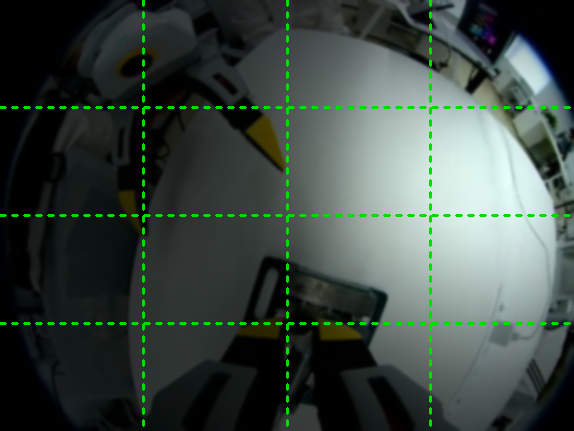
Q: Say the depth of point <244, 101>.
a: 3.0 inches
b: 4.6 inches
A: b
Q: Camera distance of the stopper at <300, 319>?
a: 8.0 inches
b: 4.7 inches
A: b
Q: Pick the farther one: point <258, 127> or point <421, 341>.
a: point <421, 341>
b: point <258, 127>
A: a
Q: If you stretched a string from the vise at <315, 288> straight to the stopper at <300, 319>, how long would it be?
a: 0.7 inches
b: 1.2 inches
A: b
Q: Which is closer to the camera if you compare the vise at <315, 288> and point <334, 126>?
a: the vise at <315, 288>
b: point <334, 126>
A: a
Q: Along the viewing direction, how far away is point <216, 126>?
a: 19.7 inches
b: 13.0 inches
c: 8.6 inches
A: c
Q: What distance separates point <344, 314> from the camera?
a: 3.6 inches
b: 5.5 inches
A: b
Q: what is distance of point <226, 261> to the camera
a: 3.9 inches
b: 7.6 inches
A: b
